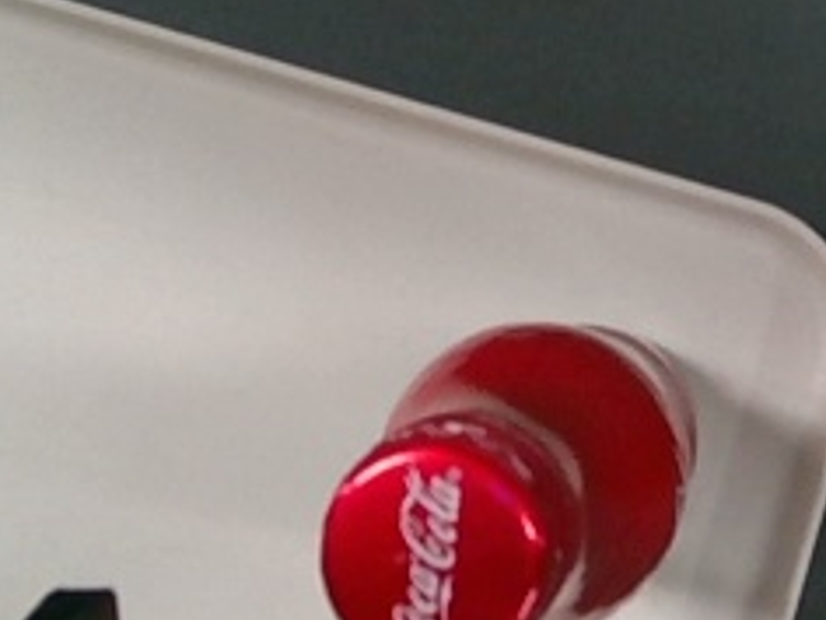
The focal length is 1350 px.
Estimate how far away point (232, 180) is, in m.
0.348
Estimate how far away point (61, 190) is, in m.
0.351
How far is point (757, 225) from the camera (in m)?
0.335
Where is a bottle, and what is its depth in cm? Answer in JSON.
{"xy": [516, 499], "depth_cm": 15.3}
